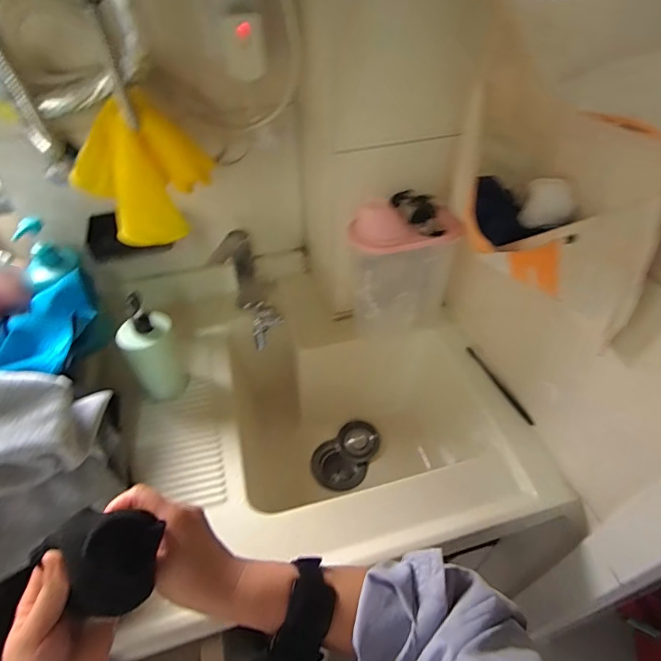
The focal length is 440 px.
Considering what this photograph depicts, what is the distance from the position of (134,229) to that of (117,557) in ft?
1.42

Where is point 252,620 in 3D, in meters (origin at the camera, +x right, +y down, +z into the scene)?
(-0.060, 0.223, 0.338)

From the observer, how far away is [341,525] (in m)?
0.56

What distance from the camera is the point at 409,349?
2.726 feet

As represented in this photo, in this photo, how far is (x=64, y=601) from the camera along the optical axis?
0.32 m

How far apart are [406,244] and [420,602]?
0.44 metres

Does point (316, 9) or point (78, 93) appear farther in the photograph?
point (78, 93)

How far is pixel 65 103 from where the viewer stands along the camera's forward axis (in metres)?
0.59

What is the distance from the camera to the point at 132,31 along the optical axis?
0.53 m

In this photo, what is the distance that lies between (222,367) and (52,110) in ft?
1.48

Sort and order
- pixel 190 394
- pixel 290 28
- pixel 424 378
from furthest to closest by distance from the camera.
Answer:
pixel 424 378
pixel 190 394
pixel 290 28

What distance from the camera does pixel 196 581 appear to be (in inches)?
13.19

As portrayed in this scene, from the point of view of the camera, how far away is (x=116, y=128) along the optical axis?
526mm

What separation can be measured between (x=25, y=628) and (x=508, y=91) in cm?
61.5

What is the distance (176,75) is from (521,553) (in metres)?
0.99

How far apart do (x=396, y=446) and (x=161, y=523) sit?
575 mm

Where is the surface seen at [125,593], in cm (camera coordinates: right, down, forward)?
(-15.0, 19.3, 32.1)

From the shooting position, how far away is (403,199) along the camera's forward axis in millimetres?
632

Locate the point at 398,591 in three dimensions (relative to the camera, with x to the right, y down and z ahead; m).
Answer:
(0.054, 0.207, 0.349)

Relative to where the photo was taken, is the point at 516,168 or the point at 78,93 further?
the point at 78,93

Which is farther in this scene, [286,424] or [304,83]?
[286,424]

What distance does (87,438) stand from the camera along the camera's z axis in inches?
21.76

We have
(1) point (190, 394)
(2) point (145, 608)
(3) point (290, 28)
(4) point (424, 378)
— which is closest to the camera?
(2) point (145, 608)
